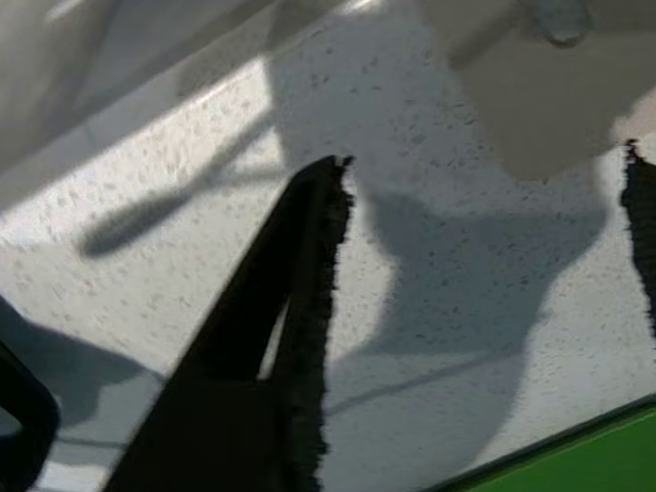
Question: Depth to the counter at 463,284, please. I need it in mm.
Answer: Roughly 281 millimetres

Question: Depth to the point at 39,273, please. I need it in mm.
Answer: Roughly 270 millimetres

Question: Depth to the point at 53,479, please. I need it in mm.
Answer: Roughly 361 millimetres

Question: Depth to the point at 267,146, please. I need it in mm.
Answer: Roughly 235 millimetres

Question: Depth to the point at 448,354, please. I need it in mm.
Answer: Roughly 310 millimetres

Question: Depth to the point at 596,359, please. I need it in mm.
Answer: Roughly 319 millimetres

